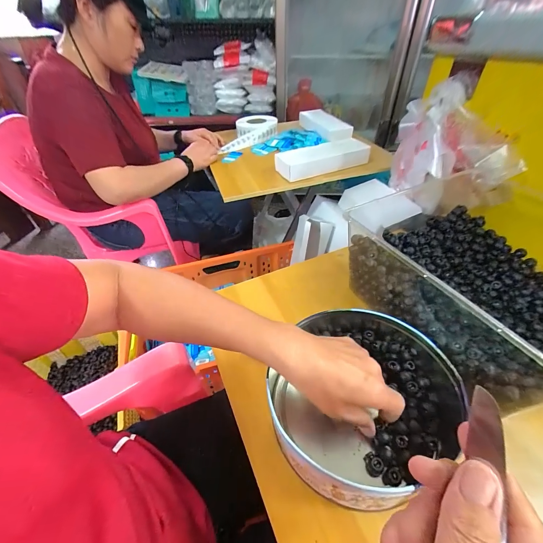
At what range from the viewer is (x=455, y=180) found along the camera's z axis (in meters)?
0.557

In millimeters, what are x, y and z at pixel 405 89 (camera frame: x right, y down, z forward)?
(599, -812, 1198)

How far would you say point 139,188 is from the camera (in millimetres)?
763

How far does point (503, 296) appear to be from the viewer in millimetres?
421

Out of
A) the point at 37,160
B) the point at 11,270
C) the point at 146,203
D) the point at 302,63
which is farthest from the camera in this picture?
the point at 302,63

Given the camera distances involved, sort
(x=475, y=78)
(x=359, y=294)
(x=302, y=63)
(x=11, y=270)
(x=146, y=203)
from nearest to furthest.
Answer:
1. (x=11, y=270)
2. (x=359, y=294)
3. (x=475, y=78)
4. (x=146, y=203)
5. (x=302, y=63)

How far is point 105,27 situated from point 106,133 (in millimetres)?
248

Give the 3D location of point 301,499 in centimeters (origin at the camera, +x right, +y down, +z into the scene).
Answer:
(3.0, 22.8, 26.8)

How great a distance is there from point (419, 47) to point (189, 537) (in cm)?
158.0

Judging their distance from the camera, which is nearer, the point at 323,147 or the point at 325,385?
the point at 325,385

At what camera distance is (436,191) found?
0.588 meters

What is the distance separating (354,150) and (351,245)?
0.515 metres

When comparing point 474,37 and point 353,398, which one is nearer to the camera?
point 353,398

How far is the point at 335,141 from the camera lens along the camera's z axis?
81.8 cm

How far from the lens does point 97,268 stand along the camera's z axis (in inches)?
11.32

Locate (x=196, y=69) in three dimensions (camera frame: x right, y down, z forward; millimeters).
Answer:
(-395, -1064, 1420)

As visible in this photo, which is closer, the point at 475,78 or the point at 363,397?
the point at 363,397

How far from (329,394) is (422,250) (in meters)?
0.322

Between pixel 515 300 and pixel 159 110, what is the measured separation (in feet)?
6.084

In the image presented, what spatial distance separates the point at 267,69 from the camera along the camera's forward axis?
55.01 inches

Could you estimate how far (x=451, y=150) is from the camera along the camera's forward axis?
0.528 m

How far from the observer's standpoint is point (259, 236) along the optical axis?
1.253 meters

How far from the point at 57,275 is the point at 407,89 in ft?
4.852
